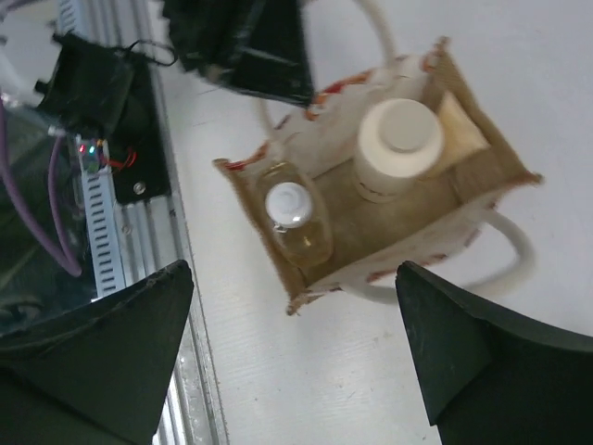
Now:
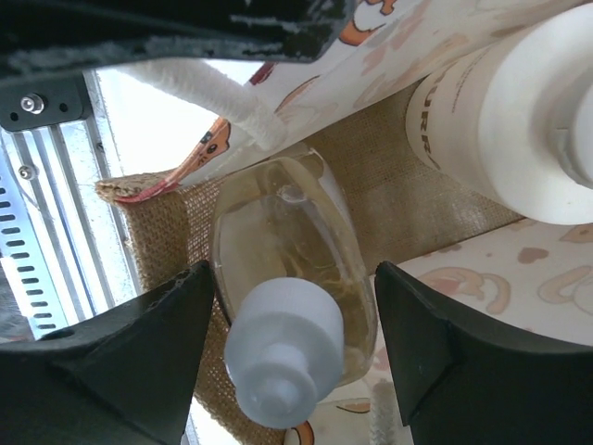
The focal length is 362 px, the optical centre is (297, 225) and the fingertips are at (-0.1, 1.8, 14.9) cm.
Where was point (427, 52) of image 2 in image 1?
[348, 137]
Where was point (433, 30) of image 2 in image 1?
[347, 123]
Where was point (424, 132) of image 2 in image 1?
[359, 180]
